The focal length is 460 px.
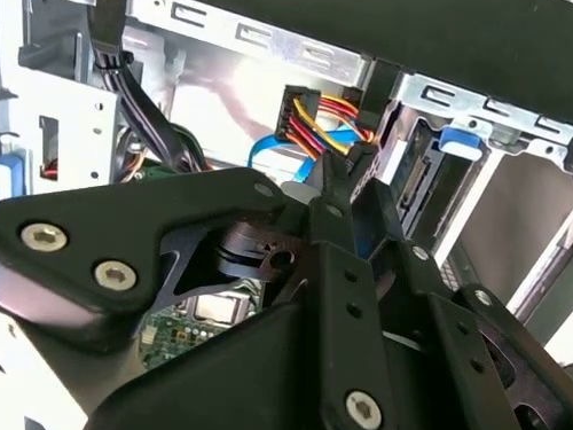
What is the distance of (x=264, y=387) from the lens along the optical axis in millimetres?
72

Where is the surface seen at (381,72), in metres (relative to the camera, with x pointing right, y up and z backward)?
(0.033, 0.050, -0.159)

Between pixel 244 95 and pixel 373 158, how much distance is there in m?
0.20

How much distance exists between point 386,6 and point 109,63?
117mm

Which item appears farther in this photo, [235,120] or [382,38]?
[235,120]

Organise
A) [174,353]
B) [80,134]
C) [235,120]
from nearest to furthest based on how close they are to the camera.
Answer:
1. [80,134]
2. [235,120]
3. [174,353]

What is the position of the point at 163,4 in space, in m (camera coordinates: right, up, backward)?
(-0.040, 0.069, -0.151)

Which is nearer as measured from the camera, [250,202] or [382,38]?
[250,202]

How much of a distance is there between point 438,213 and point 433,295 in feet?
0.35

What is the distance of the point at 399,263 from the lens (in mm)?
124

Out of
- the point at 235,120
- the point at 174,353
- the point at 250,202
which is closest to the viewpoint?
the point at 250,202

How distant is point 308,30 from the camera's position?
0.490 feet

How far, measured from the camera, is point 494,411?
77 millimetres

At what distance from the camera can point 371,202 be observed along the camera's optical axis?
15.2 cm

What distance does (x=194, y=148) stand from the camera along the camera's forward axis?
284 millimetres

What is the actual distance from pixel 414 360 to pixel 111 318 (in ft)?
0.19

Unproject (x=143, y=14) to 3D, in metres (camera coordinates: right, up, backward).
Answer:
(-0.047, 0.067, -0.154)

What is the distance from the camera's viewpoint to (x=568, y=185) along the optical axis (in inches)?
8.49

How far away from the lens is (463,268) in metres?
0.31

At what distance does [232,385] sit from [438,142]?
0.15m

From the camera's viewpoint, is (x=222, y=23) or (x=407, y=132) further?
(x=407, y=132)

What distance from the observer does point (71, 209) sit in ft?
0.28

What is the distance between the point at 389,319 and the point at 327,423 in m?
0.06
